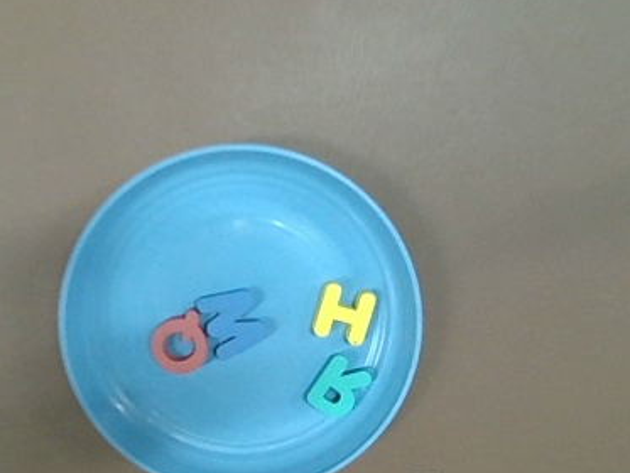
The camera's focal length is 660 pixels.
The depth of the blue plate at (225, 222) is 363 mm.
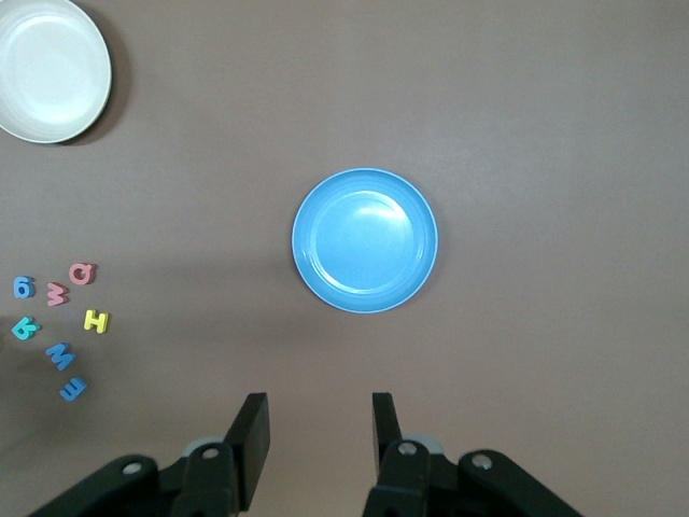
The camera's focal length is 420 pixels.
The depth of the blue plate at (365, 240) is 583 mm.
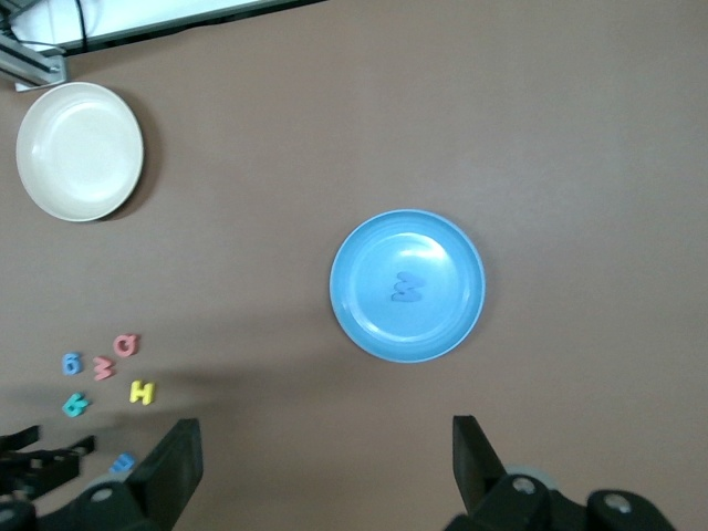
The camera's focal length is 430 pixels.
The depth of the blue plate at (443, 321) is 560 mm.
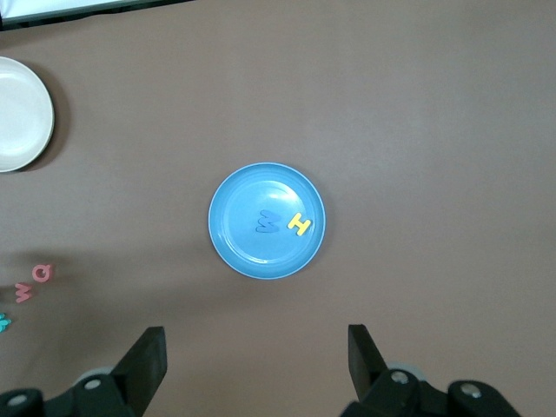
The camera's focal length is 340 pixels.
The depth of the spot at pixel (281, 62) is 575 mm.
